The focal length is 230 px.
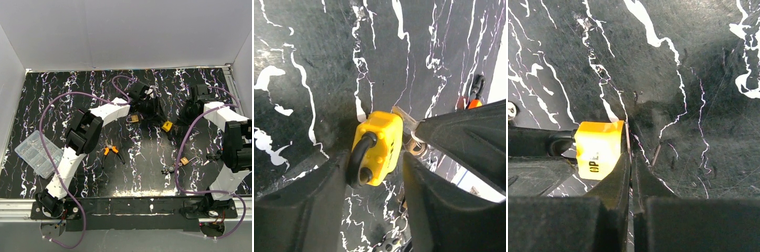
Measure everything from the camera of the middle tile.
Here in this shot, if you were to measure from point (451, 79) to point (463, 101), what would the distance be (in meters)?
0.083

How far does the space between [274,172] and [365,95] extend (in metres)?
0.082

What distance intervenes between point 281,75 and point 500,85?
50.1 cm

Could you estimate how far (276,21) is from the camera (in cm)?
10.4

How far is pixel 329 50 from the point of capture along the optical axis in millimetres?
133

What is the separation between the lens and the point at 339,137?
6.52 inches

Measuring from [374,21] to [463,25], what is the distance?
0.156m

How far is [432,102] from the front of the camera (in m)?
0.271

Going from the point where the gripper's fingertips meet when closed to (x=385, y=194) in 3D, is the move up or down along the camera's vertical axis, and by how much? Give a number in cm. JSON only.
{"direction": "down", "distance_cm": 6.1}

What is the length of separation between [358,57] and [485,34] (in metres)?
0.261

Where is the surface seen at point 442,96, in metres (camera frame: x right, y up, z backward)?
(0.079, 0.037, -0.288)

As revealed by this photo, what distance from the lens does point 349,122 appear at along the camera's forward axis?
0.553ft

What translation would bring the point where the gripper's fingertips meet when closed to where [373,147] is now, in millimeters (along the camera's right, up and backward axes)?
(-1, 5, -2)

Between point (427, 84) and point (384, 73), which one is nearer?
point (384, 73)

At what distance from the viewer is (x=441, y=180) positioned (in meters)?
0.094

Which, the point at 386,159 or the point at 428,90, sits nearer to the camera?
the point at 386,159

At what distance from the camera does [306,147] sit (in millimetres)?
145

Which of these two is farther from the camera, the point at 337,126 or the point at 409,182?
the point at 337,126

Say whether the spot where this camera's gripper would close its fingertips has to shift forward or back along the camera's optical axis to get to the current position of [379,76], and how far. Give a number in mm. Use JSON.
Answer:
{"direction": "forward", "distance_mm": 28}

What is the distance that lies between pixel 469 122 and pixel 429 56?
9.3 centimetres

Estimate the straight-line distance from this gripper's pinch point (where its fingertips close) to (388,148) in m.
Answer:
0.011

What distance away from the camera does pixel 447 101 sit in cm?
30.7

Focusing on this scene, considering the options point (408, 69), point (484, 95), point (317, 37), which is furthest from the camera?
point (484, 95)

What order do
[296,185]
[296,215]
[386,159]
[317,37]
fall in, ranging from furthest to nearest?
[386,159] > [317,37] > [296,185] > [296,215]

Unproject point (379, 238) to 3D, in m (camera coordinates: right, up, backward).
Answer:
(-0.001, -0.150, -0.299)

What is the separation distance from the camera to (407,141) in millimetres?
219

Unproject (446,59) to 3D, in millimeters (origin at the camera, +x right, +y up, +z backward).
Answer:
(76, 76, -259)
